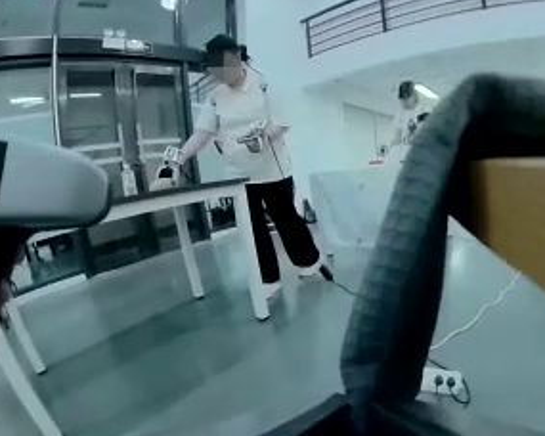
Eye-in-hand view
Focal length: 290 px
[request] Which one is farther, camera-wise: point 444,23 or point 387,67?
[reply] point 387,67
[request] Is point 289,102 farther from the camera than point 115,287? Yes or no?
[reply] yes
[request] Compared to point 540,339, how much farther from the lens is point 540,60 in centimeters? Round it.
[reply] 210
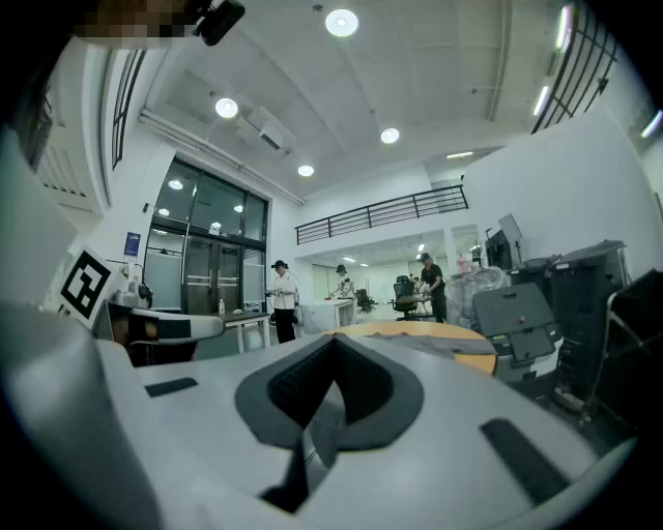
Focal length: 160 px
[request] Which one is farther, camera-wise: point 312,316 or point 334,208?
[reply] point 334,208
[request] Is point 465,159 farther from the camera than point 220,154? Yes or no?
[reply] yes
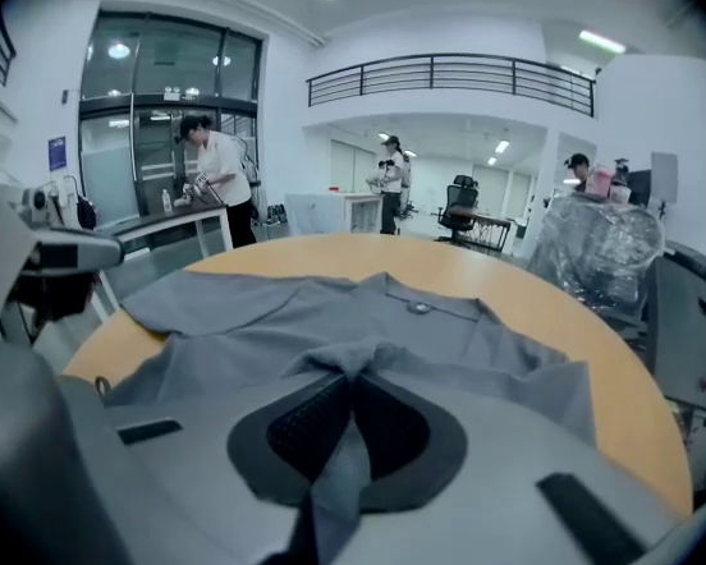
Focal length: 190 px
[request] Which one is farther, camera-wise: point 287,201 or point 493,371?
[reply] point 287,201
[request] Is point 431,109 farther from the camera than point 495,311? Yes or no?
[reply] yes
